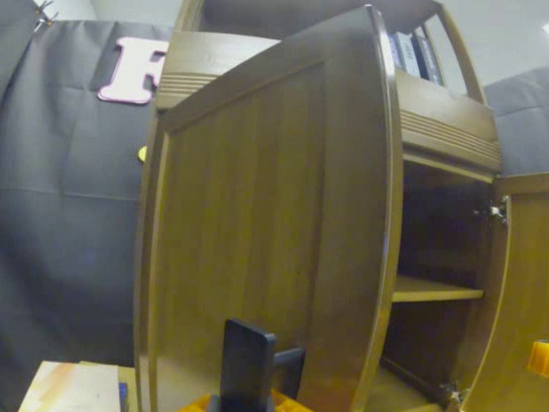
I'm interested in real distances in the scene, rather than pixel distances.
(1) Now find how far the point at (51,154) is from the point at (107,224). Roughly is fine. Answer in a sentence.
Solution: I'd say 31 centimeters.
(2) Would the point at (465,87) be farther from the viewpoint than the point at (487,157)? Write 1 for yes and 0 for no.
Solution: 1
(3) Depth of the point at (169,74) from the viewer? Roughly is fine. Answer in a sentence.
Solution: It's about 37 centimeters away.
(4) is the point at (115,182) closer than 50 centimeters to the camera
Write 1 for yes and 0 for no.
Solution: 0
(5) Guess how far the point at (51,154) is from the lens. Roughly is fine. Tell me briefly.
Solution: About 75 centimeters from the camera.
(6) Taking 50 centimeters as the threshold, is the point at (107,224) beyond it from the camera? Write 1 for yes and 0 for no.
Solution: 1
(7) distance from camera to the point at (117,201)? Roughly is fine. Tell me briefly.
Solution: Depth: 83 centimeters.
